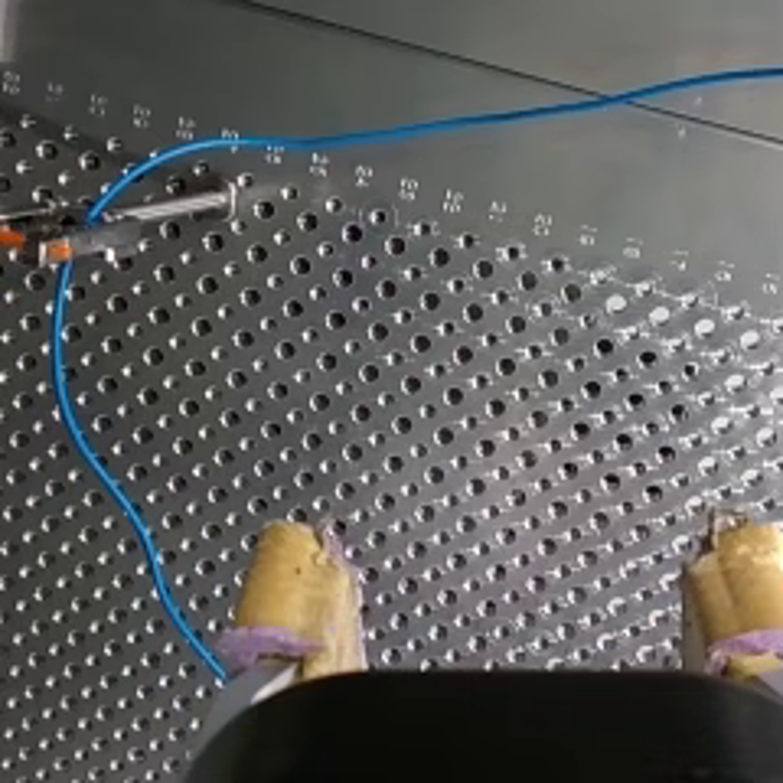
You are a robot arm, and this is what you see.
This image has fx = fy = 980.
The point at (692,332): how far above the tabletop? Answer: 0.0 in
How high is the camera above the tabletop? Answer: 16.6 in
